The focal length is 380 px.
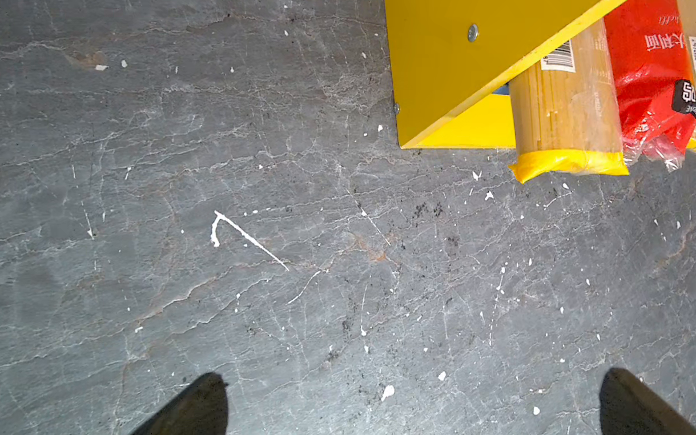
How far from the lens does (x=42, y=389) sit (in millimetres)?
284

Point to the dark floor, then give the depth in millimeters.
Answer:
[246, 237], 321 millimeters

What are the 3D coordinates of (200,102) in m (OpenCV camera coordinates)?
(-0.112, -0.087, 0.322)

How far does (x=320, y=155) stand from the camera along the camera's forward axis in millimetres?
342

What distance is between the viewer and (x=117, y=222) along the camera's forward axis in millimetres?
301

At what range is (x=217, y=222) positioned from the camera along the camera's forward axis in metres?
0.317

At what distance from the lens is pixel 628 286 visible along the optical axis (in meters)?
0.423

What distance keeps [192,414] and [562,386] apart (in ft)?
1.329

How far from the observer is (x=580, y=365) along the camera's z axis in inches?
15.41

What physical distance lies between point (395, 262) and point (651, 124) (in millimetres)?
223

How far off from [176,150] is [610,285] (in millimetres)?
464

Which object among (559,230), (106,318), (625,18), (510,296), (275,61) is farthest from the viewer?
(559,230)

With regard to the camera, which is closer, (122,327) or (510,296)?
(122,327)

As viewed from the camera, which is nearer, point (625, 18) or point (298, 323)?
point (625, 18)

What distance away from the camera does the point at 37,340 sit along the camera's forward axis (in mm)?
285

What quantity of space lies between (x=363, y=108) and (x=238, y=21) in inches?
4.94

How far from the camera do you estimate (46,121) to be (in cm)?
29.7

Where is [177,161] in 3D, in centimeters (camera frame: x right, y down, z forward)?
(-12.4, -4.2, 31.4)
